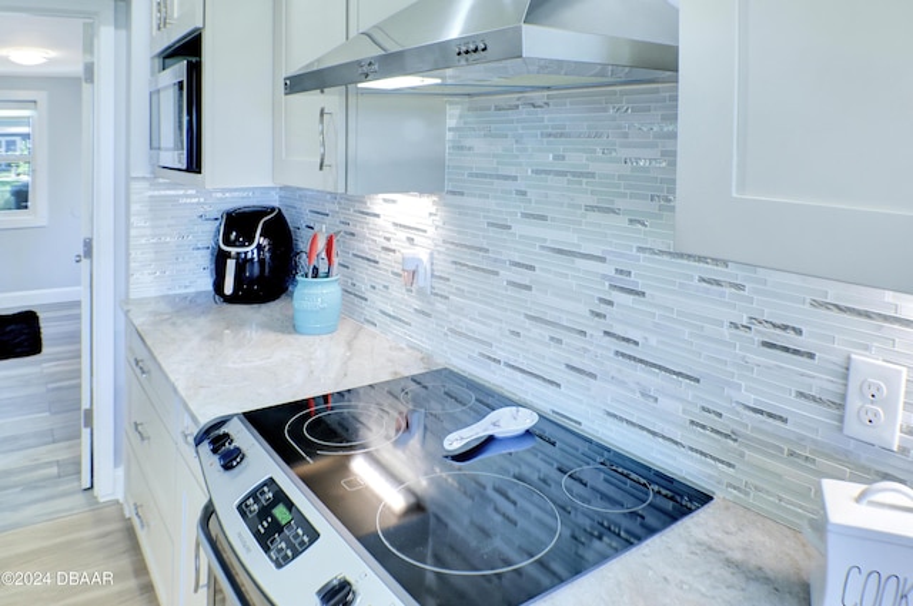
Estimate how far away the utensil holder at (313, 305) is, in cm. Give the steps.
Endpoints: (316, 277), (316, 335)
True size ≈ 17.6 cm
Size in the image = 335 - 277 = 58 px
Focal length ≈ 690 px
Depth = focal length * true size / size in the image = 690 * 17.6 / 58 = 209.4 cm
